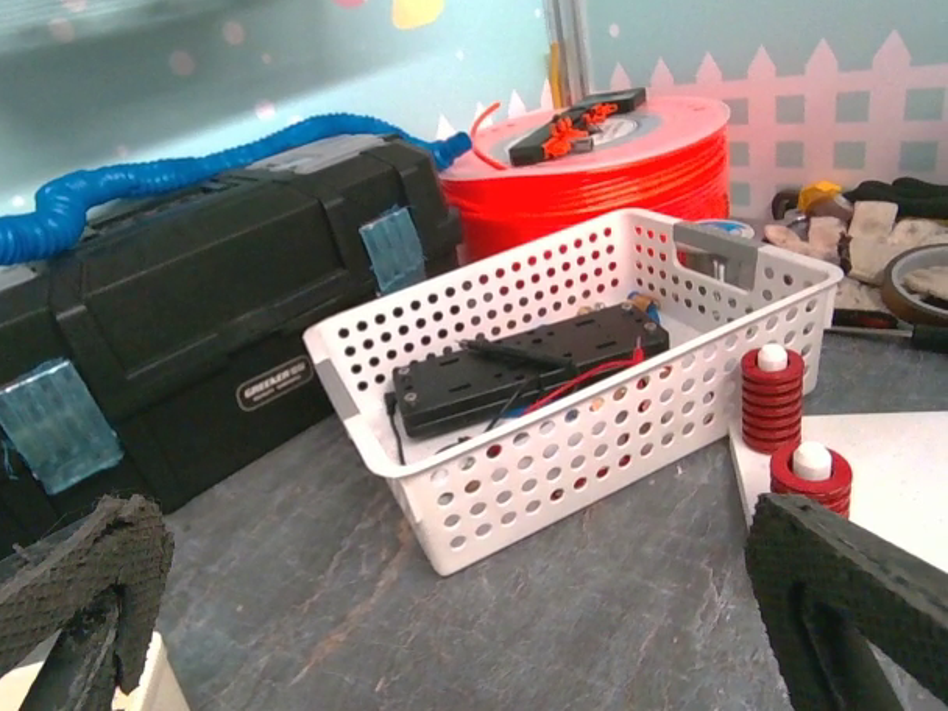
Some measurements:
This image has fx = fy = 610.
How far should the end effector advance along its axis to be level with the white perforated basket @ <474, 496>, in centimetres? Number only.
18.0
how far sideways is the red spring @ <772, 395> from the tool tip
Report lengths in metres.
0.166 to the right
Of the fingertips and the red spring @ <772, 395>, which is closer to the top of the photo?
the red spring @ <772, 395>
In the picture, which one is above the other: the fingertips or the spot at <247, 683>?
the fingertips
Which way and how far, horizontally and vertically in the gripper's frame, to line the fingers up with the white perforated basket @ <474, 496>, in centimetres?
0.6 to the right, then 13.7 down
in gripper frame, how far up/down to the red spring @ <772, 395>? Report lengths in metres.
0.094 down
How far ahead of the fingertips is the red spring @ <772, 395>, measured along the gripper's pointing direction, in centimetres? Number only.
21.1
